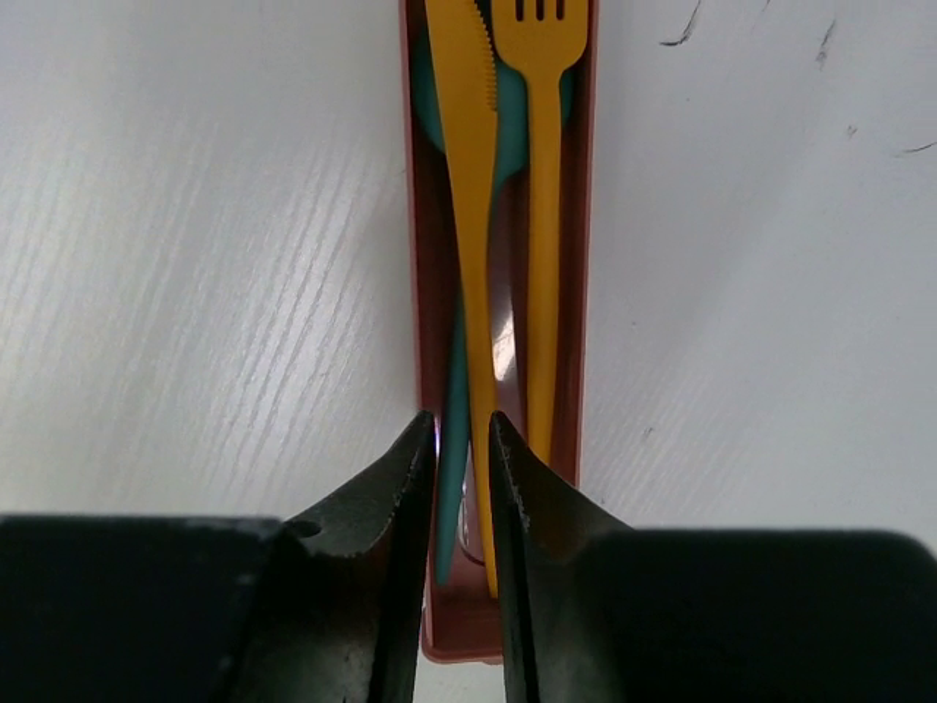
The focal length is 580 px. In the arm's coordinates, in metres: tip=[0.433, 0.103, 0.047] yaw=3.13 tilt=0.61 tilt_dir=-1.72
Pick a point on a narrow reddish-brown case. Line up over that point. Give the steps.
Narrow reddish-brown case: at (461, 642)
Where the gripper would land: (455, 397)
Offset right in the picture ~ 0.002 m
Offset up in the picture ~ -0.083 m
Picture right, in the arm's axes = (cos(yaw), sin(yaw)) = (cos(3.13), sin(3.13)) = (-1.000, 0.012)
Picture up, in the arm's axes = (-sin(yaw), cos(yaw)) = (-0.012, -1.000)
Move = offset right * picture right + offset up * picture up = 0.002 * (-1.000, 0.012) + (-0.083) * (-0.012, -1.000) = (-0.001, 0.083) m
Target = tip + move = (0.433, 0.103) + (-0.001, 0.083) = (0.432, 0.186) m
Length of the move = sqrt((-0.001)**2 + 0.083**2) = 0.083 m
Already lined up (within 0.02 m)? 0.083 >= 0.02, so no
